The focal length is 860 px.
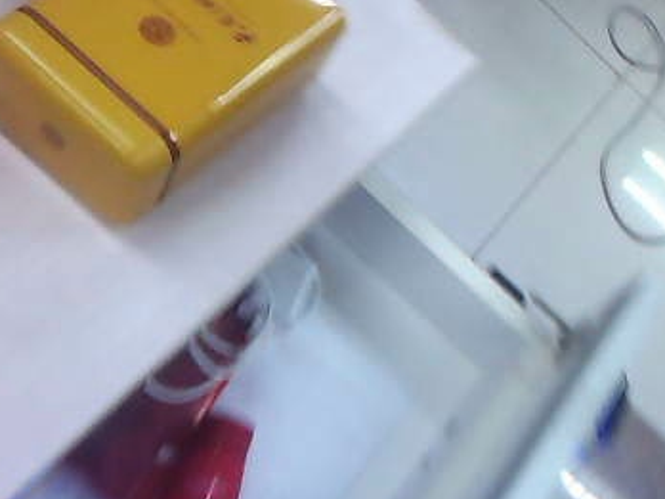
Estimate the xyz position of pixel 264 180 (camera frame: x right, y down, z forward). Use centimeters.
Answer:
(-3.2, -3.3, 42.7)

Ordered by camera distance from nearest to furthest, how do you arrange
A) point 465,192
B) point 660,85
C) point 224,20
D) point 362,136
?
point 224,20
point 362,136
point 465,192
point 660,85

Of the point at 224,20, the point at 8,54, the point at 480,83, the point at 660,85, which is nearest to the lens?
the point at 8,54

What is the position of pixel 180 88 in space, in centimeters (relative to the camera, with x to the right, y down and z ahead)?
(-6.0, -6.4, 35.8)

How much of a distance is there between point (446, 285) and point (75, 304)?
11.09 inches

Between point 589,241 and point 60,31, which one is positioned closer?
point 60,31

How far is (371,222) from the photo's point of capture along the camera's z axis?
0.591 metres

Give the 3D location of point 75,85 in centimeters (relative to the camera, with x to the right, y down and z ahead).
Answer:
(-9.6, -6.2, 34.4)

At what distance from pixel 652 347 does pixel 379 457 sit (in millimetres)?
991

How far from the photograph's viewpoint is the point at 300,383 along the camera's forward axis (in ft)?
1.882

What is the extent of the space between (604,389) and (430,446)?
5.73 inches

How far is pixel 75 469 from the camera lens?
1.634 ft

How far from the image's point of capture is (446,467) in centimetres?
52.9

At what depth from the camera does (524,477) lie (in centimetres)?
44.4

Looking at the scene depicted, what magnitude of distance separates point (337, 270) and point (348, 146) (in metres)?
0.177

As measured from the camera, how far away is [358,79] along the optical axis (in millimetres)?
472

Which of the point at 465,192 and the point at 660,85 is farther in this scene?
the point at 660,85

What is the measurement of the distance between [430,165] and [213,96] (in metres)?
1.073

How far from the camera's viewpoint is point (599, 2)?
1.743 meters

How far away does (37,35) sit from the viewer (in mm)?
346

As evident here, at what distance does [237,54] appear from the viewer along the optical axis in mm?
374

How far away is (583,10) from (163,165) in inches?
60.89

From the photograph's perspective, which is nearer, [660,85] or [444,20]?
[444,20]
